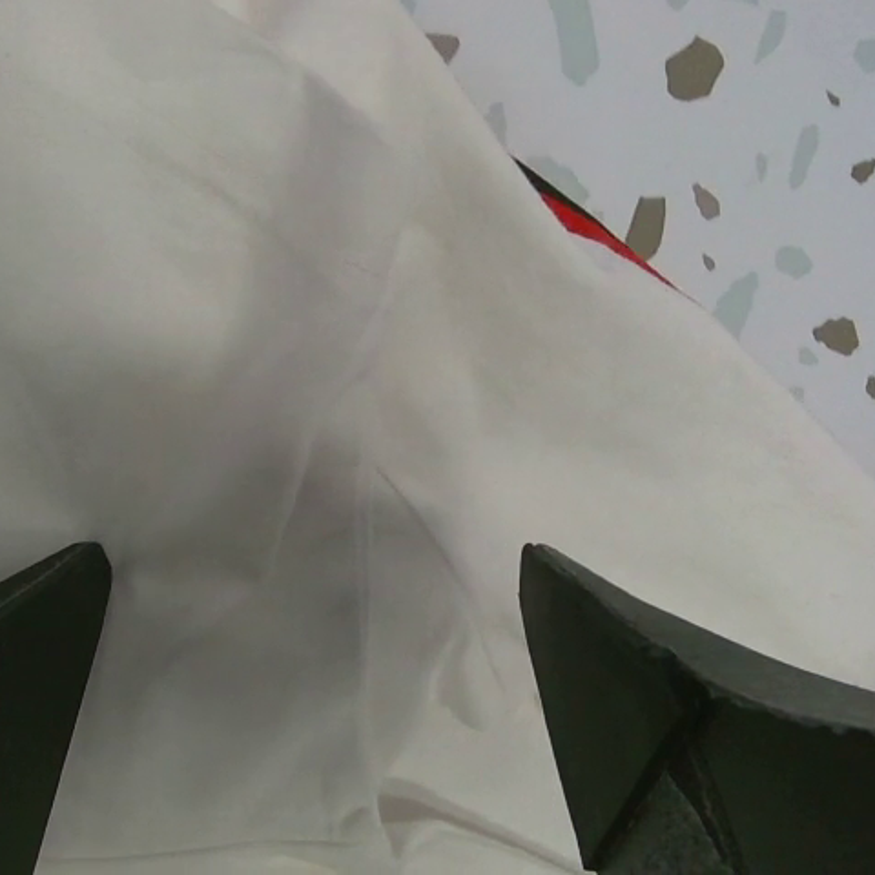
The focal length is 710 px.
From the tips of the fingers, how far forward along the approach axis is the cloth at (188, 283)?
0.040 m from the fingertips.

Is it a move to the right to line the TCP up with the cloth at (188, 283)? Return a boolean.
false

